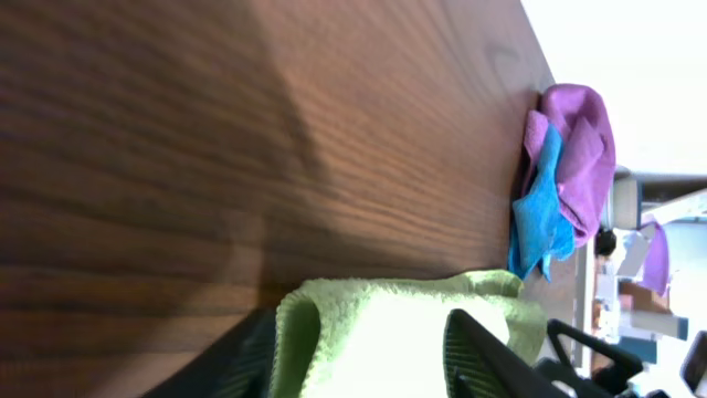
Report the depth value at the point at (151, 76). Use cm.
9.5 cm
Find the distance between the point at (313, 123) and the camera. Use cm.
14.3 cm
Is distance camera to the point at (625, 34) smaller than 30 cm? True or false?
false
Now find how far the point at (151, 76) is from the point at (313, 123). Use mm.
61 mm
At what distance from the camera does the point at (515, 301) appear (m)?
0.295 m
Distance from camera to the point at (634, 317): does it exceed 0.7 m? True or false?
true
